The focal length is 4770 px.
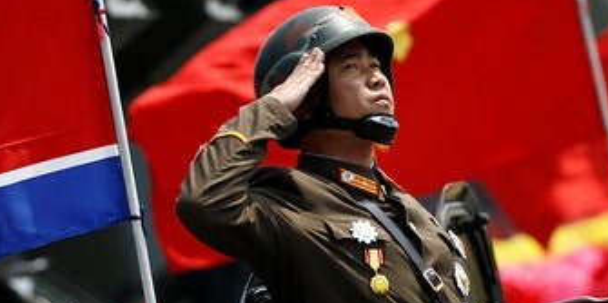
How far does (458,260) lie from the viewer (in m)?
13.1

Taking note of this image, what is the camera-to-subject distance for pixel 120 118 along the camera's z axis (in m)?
14.3

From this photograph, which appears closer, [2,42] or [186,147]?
[2,42]

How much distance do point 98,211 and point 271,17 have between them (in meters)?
6.45

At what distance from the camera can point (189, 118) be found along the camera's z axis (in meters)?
20.2

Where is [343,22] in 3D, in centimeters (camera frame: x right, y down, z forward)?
(11, -35, 1305)

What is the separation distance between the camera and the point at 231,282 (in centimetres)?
2738

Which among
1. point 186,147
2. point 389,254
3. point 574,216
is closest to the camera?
point 389,254

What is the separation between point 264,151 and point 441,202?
2347 mm

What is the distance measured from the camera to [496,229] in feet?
111

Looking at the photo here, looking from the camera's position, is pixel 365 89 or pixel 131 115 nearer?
pixel 365 89

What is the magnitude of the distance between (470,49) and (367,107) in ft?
31.3

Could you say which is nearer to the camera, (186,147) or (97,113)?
(97,113)

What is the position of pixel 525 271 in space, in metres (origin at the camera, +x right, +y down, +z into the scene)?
(1.52, 0.82, 32.79)

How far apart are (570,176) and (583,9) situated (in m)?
2.04

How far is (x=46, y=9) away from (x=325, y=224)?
92.9 inches

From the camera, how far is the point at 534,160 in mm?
22937

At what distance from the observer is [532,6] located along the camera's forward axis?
22.9m

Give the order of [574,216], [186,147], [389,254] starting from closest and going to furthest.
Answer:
[389,254] < [186,147] < [574,216]

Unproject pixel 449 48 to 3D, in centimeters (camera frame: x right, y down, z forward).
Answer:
(68, -48, 2223)

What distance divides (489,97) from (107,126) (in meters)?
8.26

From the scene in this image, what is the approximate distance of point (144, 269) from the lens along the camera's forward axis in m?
13.7

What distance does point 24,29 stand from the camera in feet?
47.9
